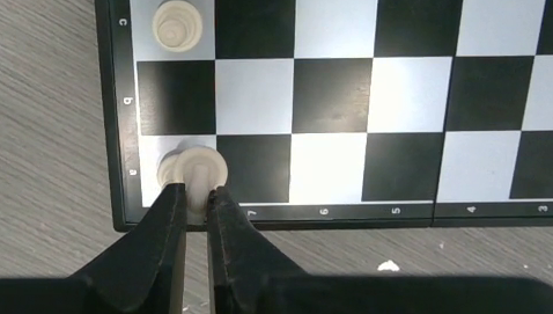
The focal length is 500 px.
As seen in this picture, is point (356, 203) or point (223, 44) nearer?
point (223, 44)

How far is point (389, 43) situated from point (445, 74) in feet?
0.090

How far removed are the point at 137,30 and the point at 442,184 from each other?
0.145 metres

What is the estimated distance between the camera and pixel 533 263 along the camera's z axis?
0.882 ft

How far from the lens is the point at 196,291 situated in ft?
0.369

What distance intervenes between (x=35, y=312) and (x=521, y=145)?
229 millimetres

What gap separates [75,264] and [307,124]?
13.3 cm

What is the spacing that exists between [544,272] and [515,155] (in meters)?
0.079

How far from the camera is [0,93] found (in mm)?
206

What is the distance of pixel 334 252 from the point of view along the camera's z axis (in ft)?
0.831

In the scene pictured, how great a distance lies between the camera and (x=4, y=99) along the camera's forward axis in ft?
0.680

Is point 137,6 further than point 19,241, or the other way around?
point 19,241

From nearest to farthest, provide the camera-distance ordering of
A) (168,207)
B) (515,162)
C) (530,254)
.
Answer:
(168,207) < (515,162) < (530,254)

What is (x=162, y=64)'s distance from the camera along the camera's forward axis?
196 mm

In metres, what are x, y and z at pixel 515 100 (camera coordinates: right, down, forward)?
(0.097, -0.024, 0.219)

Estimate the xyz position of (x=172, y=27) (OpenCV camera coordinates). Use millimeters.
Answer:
(-39, -49, 183)

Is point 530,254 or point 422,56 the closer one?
point 422,56

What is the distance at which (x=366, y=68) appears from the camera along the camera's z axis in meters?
0.207

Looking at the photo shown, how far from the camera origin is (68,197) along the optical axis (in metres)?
0.227

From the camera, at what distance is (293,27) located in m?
0.197

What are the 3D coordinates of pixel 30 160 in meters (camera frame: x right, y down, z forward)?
(-0.114, 0.002, 0.219)

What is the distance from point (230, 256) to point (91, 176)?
0.157m

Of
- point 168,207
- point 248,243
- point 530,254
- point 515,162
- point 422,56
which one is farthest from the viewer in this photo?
point 530,254
